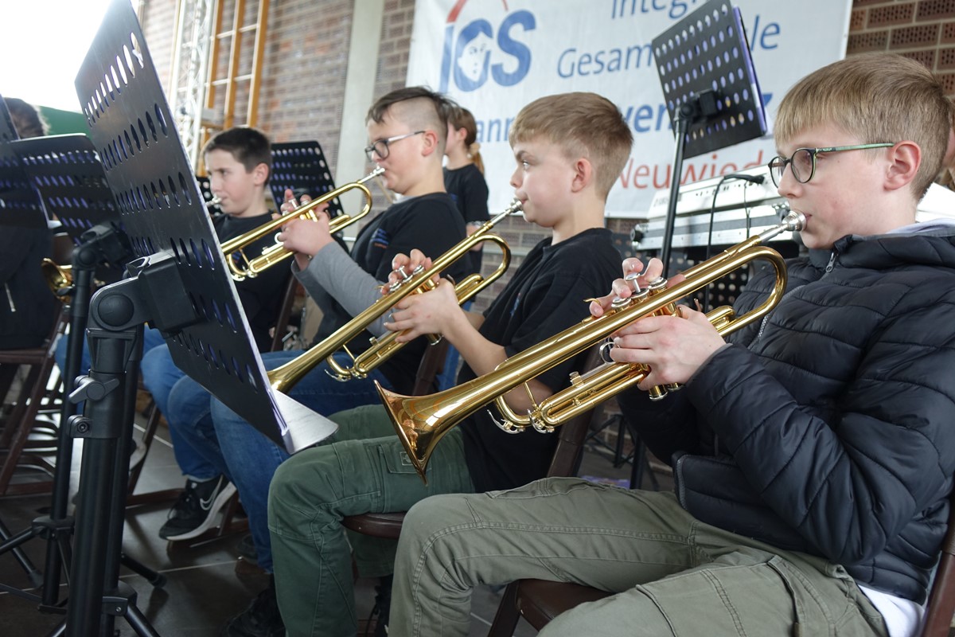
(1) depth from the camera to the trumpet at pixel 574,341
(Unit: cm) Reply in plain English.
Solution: The estimated depth of the trumpet at pixel 574,341 from the camera is 144.5 centimetres.
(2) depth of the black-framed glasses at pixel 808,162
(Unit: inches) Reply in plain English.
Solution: From where the picture was taken, the black-framed glasses at pixel 808,162 is about 57.3 inches away.
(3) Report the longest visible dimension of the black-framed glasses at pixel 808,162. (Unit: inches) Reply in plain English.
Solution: The longest side of the black-framed glasses at pixel 808,162 is approximately 5.8 inches.
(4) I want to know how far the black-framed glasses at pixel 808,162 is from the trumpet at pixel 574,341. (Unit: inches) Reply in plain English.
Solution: In the real scene, the black-framed glasses at pixel 808,162 and the trumpet at pixel 574,341 are separated by 13.5 inches, point to point.
